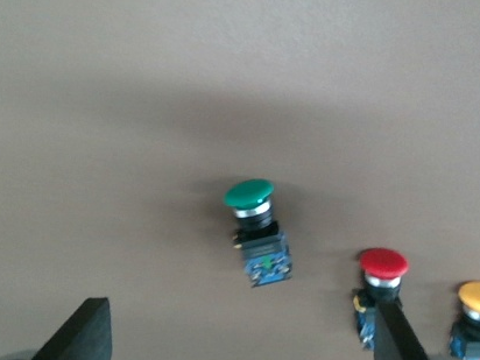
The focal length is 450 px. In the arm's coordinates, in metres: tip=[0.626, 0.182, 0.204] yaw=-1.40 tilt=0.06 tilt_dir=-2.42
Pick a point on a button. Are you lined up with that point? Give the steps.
Button: at (256, 232)
Where the gripper would land: (253, 185)
Error right in the picture ≈ 0.003 m
Error up in the picture ≈ -0.037 m
Picture right, in the arm's axes = (cos(yaw), sin(yaw)) = (cos(-1.40), sin(-1.40)) = (0.170, -0.985)
Picture up, in the arm's axes = (-sin(yaw), cos(yaw)) = (0.985, 0.170)
Move = error right × picture right + error up × picture up = 0.003 × (0.170, -0.985) + (-0.037) × (0.985, 0.170) = (-0.036, -0.009) m
Target = tip + move = (0.626, 0.182) + (-0.036, -0.009) = (0.590, 0.173) m
Length of the move = √((-0.036)² + (-0.009)²) = 0.037 m
Lined up (within 0.02 m)? 0.037 ≥ 0.02, so no
